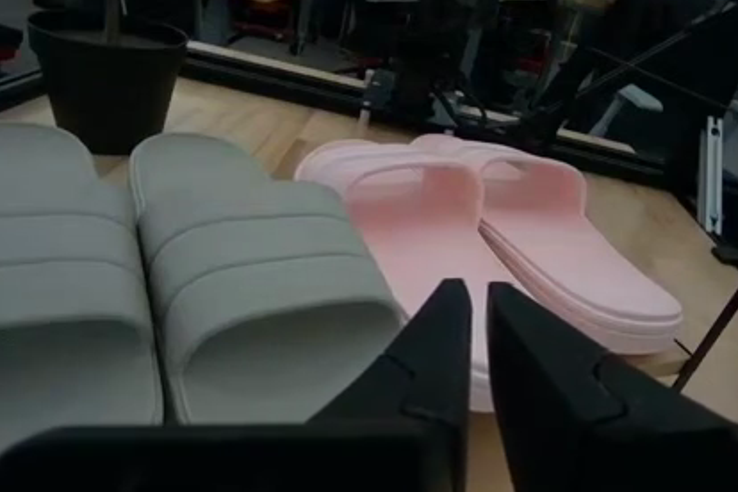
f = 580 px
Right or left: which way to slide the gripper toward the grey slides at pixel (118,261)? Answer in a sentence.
Relative to my fingers, the grey slides at pixel (118,261) is on my left.

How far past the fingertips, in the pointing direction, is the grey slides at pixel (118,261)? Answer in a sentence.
The approach-axis offset between the TCP and the grey slides at pixel (118,261) is 8.4 cm.

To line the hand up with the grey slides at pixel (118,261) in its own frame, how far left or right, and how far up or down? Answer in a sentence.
In gripper coordinates, pointing the fingers straight at the grey slides at pixel (118,261) calls for a shift of 11.6 cm left and 2.8 cm down.

